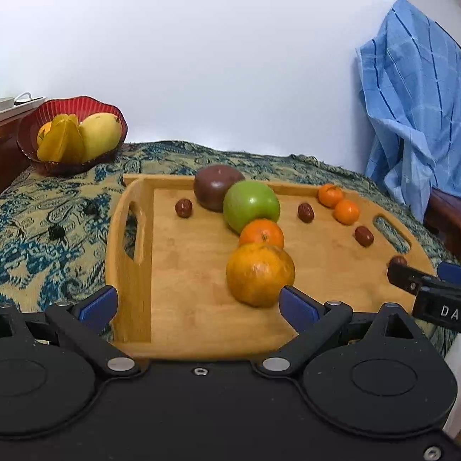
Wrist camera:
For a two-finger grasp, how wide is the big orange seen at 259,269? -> 1.9 inches
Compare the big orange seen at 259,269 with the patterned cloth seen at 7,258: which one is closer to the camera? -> the big orange
